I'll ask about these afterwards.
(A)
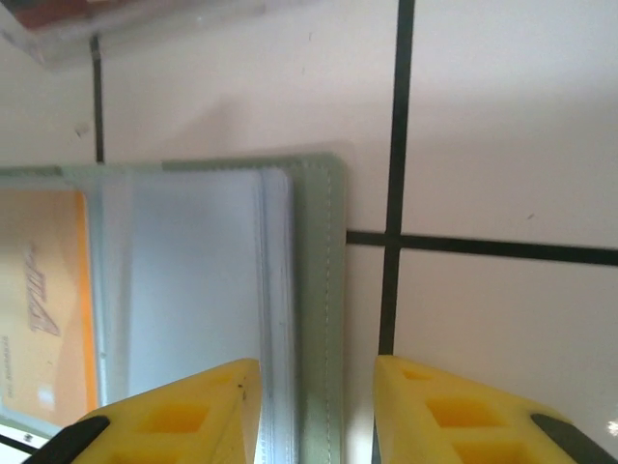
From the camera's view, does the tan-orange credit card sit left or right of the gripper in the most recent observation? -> left
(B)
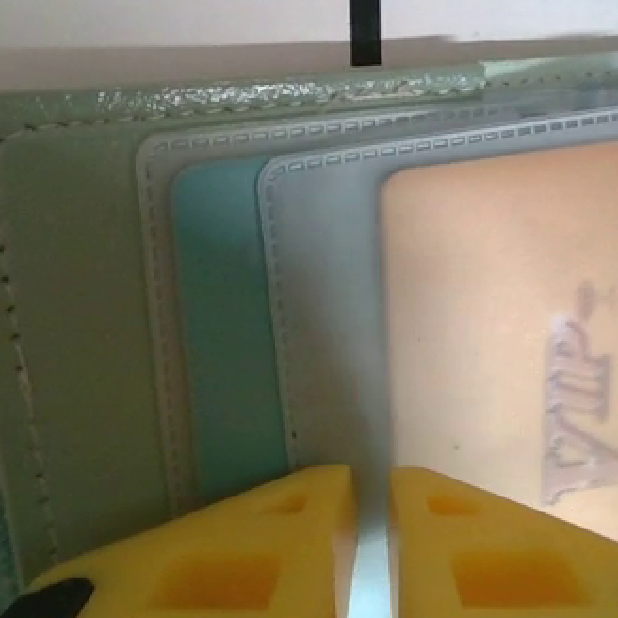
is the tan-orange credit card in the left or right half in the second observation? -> right
